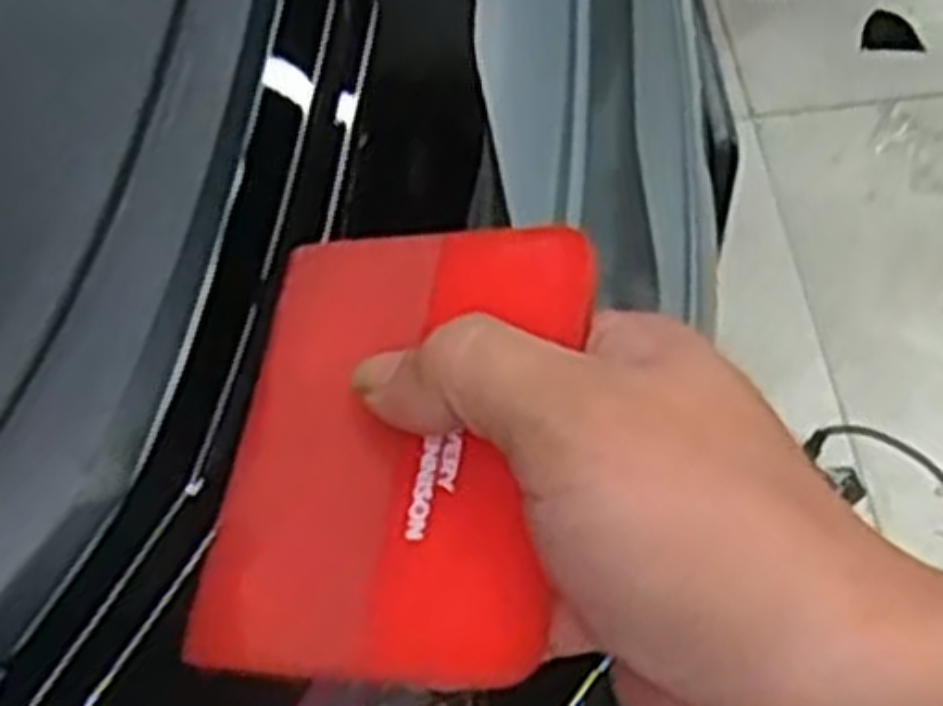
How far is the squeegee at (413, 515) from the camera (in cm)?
28.6
